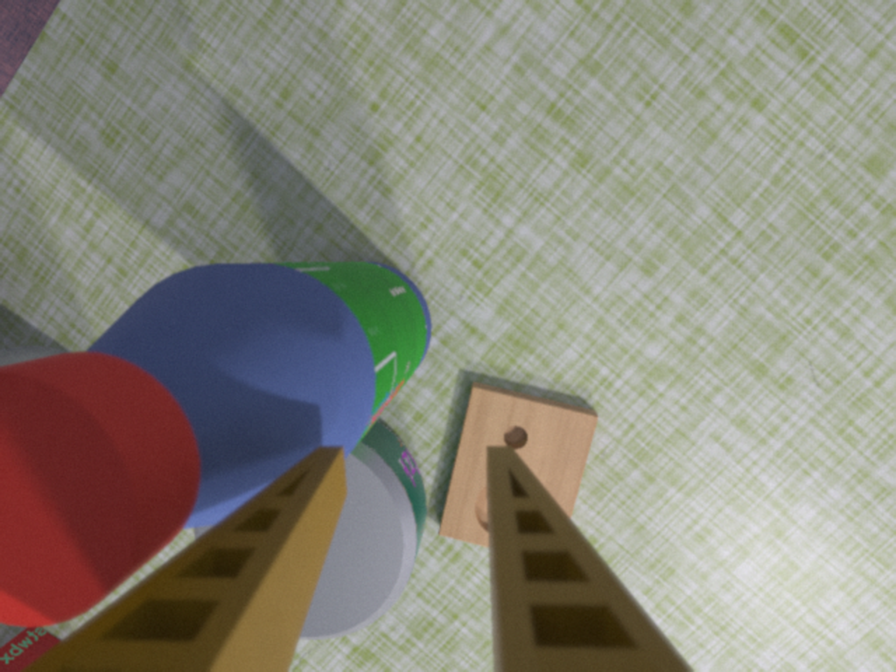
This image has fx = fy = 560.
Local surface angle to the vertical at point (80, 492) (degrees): 90
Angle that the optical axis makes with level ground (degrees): 80
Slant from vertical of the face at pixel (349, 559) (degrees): 90
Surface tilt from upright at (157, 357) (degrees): 22
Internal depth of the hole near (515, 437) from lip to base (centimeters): 0.7
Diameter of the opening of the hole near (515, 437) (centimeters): 0.9
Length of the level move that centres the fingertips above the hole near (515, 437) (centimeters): 3.8
